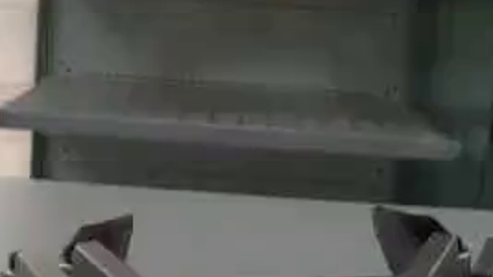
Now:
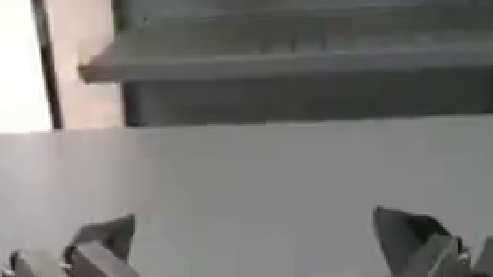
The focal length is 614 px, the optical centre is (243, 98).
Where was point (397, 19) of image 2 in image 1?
[313, 102]
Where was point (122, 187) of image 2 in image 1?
[11, 237]
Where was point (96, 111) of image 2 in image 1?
[4, 157]
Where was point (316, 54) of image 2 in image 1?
[231, 126]
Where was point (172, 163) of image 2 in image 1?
[67, 218]
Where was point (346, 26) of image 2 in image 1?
[263, 103]
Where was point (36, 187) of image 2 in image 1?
out of view
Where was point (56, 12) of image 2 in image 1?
out of view
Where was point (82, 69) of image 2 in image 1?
out of view
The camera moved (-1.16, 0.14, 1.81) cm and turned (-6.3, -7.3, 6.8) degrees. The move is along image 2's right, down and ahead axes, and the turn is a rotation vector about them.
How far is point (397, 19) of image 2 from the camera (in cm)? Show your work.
Same point in image 1: (313, 102)
Lens distortion: small
Corrected for the turn = (313, 102) rotated by (6.3, 7.3, -6.8) degrees = (390, 20)
Parallax in x = 390 − 397 = -7 px, too small to triangulate
Depth ≈ 134.5 cm
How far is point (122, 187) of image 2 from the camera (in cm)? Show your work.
Same point in image 1: (11, 237)
Lens distortion: small
Corrected for the turn = (11, 237) rotated by (6.3, 7.3, -6.8) degrees = (113, 184)
Parallax in x = 113 − 122 = -9 px, too small to triangulate
Depth ≈ 49.5 cm
